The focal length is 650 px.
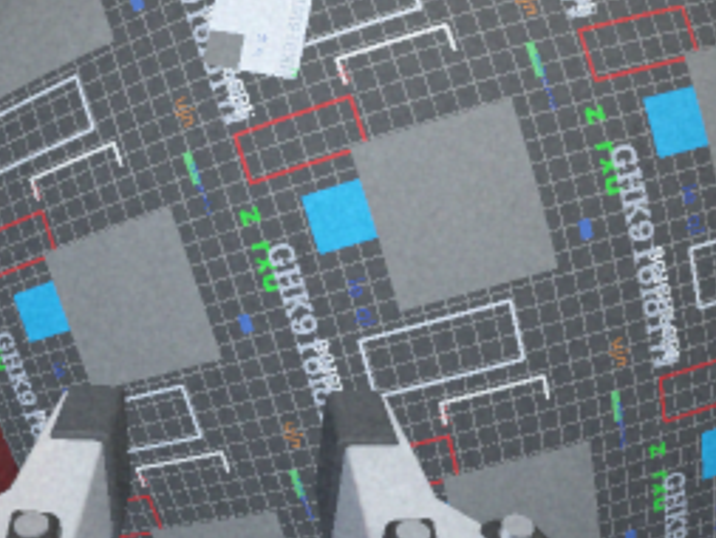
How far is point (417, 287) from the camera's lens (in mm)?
358

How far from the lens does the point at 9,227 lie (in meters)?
0.370

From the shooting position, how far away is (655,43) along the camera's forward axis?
12.81 inches

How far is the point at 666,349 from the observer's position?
1.159ft

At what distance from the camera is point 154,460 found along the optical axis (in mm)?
389

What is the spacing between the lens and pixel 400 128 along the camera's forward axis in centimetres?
34.4

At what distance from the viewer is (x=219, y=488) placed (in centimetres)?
38.9

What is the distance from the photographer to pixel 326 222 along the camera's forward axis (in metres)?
0.356

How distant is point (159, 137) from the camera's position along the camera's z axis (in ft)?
1.160
